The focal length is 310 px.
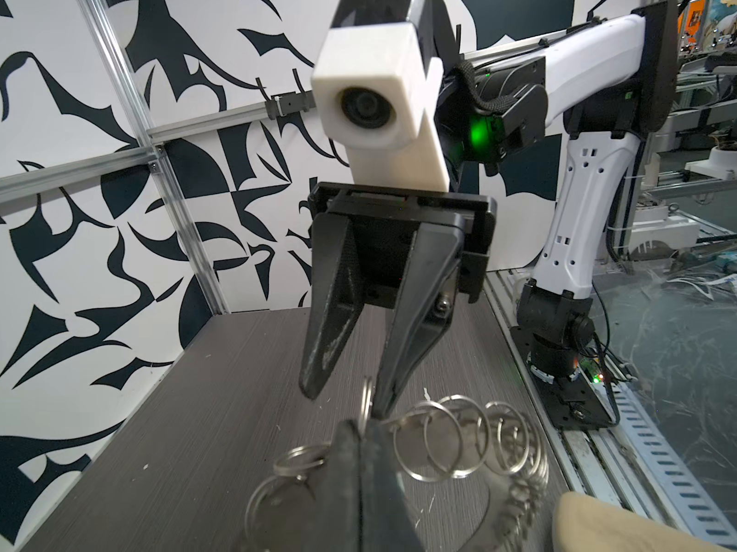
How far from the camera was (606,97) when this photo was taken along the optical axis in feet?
1.157

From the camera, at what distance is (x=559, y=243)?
420 millimetres

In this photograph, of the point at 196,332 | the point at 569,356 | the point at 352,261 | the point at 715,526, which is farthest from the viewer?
the point at 196,332

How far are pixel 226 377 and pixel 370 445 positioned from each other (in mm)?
642

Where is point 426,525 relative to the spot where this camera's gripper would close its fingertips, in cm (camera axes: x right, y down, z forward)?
(7.0, 21.9, 27.1)

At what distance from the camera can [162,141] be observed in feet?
2.259

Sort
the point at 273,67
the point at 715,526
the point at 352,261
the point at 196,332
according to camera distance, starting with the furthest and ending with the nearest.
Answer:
the point at 196,332 > the point at 273,67 > the point at 715,526 > the point at 352,261

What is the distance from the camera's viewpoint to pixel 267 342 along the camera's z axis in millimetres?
704

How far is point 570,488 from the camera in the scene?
378 mm

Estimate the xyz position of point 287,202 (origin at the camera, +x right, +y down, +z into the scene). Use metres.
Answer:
(-0.202, -0.173, 0.754)

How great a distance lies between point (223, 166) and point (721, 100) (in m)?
1.034

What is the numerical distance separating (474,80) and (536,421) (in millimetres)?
426

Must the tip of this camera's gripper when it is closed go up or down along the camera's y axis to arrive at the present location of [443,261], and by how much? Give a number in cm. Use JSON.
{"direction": "up", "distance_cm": 5.4}

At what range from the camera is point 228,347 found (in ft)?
2.351

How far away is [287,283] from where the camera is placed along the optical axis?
0.858m

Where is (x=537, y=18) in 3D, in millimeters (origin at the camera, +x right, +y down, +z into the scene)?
(309, -444, 562)

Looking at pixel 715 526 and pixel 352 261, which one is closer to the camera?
pixel 352 261

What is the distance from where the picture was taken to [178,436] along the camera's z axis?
52.7 centimetres

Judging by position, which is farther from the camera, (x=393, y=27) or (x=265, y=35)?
(x=265, y=35)

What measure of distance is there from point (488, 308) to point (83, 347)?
782 millimetres

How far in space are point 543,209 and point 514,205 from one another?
65mm

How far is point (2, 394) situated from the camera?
43.1 centimetres

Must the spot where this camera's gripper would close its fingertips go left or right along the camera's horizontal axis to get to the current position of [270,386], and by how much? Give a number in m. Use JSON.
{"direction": "left", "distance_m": 0.183}

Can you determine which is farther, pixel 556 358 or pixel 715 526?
pixel 556 358

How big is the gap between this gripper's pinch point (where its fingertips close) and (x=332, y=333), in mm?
61

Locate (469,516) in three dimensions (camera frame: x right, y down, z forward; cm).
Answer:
(11.4, 25.6, 36.8)

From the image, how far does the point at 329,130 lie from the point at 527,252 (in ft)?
2.506
